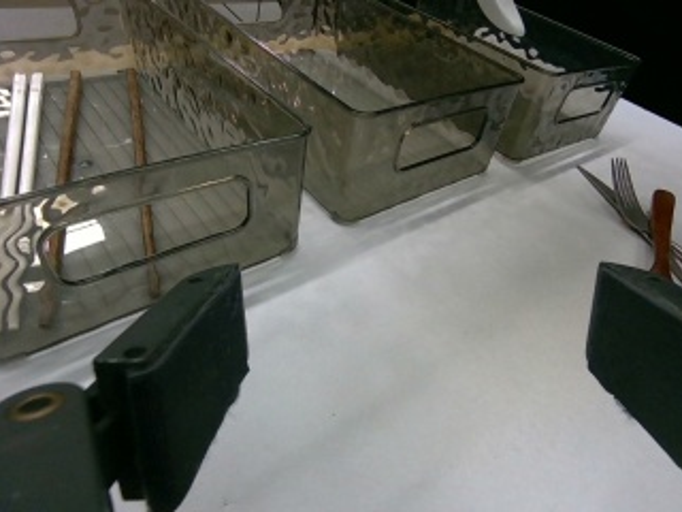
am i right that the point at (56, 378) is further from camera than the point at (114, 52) no
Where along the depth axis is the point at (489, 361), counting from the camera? 22.8 cm
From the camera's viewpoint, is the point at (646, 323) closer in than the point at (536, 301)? yes
